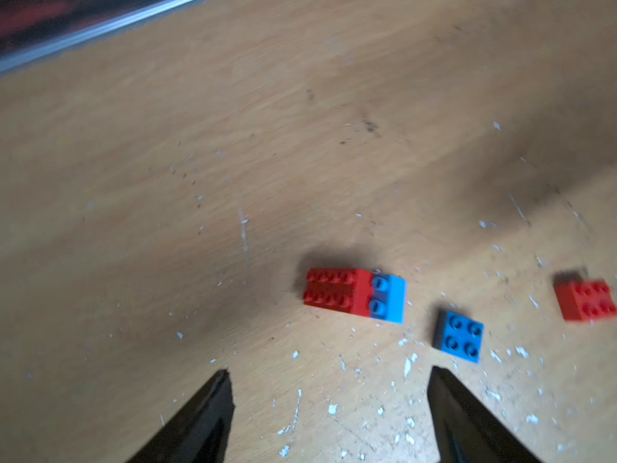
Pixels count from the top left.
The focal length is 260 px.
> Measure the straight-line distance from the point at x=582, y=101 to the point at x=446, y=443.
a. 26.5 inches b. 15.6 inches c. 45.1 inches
b
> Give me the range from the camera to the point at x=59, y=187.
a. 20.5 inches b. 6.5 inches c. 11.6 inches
c
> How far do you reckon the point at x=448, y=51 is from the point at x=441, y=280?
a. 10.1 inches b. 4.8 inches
a
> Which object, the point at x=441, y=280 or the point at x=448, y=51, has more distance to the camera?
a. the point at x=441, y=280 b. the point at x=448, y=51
b
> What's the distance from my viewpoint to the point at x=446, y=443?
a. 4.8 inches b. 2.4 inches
b
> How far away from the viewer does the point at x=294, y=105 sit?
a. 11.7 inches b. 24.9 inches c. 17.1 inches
a
